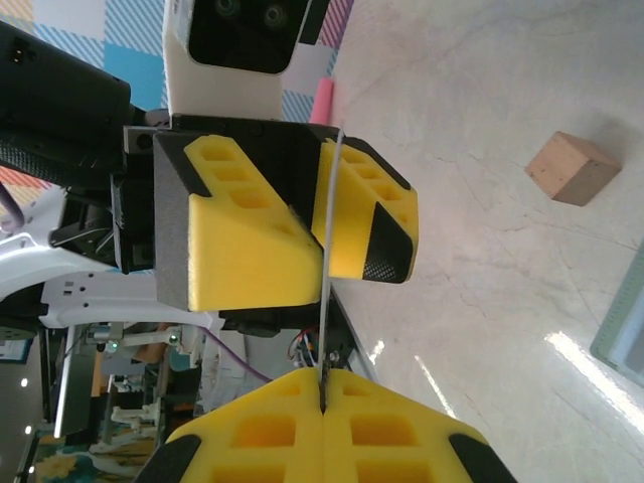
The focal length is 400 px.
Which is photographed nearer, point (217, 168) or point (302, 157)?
point (217, 168)

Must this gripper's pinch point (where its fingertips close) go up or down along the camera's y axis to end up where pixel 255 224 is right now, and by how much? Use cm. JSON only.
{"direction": "up", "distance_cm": 4.0}

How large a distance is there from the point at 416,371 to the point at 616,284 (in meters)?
0.196

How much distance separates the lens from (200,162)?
11.5cm

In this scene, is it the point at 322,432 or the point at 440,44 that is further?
the point at 440,44

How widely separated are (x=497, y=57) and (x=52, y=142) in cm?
32.0

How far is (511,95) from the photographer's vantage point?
302mm

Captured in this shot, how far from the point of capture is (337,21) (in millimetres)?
655

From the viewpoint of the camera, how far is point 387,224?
12.7 cm

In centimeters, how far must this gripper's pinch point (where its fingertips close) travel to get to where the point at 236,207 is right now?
5.1

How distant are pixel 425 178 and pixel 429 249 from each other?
71 millimetres

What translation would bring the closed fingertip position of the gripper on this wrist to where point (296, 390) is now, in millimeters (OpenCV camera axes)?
(-6, -5, -13)

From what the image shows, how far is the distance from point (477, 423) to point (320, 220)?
0.775 ft

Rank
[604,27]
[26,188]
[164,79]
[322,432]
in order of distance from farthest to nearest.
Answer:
1. [164,79]
2. [26,188]
3. [604,27]
4. [322,432]

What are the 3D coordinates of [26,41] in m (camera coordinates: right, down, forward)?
(-0.128, -0.089, 0.173)

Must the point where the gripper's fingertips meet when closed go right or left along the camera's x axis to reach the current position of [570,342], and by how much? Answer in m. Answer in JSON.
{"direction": "right", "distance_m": 0.155}

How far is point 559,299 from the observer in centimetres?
25.0

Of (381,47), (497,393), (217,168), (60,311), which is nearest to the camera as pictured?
(217,168)

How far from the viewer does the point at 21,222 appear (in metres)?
0.297

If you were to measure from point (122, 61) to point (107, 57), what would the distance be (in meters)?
0.021

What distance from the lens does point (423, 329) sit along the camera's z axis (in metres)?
0.369

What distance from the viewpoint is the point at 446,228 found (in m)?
0.355

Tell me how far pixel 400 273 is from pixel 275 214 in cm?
4.5

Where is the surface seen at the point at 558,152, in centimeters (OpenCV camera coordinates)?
(14.1, -5.3, 22.9)

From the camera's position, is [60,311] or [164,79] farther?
[164,79]

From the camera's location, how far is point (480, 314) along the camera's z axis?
309 millimetres

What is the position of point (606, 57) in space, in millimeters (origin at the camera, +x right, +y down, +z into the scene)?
(176, -113, 239)
